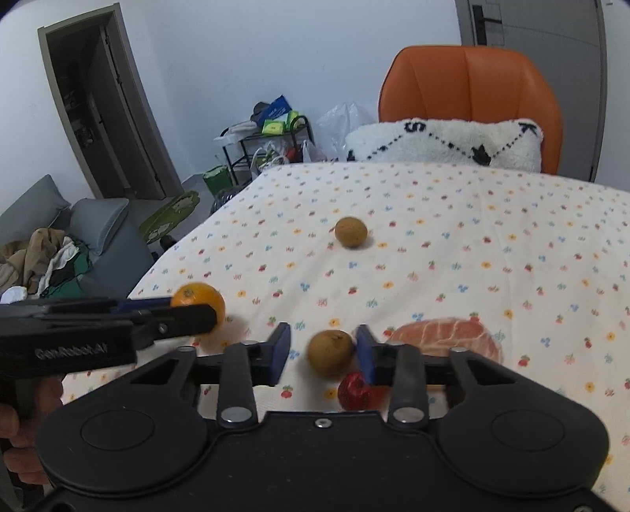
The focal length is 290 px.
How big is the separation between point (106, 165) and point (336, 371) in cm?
385.9

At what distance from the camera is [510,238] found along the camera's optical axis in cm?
21.7

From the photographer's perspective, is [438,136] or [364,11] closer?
[438,136]

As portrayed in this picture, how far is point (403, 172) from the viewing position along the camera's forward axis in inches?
13.37

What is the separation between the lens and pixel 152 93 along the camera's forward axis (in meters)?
1.951

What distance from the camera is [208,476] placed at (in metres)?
0.037

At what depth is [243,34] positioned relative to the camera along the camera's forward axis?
1490mm

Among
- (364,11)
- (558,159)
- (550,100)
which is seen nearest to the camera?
(550,100)

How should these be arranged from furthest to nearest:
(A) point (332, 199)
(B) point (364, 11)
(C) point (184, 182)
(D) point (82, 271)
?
(C) point (184, 182) → (B) point (364, 11) → (D) point (82, 271) → (A) point (332, 199)

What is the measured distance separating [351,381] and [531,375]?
107 millimetres

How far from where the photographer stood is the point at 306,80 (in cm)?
160.8

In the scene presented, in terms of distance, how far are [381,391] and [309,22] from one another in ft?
6.230

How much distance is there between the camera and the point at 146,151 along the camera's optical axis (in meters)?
2.285

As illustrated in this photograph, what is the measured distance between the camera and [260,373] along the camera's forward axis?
0.311 ft

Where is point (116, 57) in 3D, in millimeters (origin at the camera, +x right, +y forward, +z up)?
(-1831, 1626, 1790)

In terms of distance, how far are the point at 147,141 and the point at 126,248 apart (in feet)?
4.988

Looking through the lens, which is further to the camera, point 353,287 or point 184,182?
point 184,182

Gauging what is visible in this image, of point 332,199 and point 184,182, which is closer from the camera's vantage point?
point 332,199

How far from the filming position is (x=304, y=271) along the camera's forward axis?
24.0 cm

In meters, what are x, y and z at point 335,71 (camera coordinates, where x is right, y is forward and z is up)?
(0.072, 1.504, 1.132)

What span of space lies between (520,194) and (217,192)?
2075 mm

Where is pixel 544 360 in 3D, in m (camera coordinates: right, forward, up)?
(0.132, 0.132, -0.060)

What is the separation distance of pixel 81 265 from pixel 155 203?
5.688ft
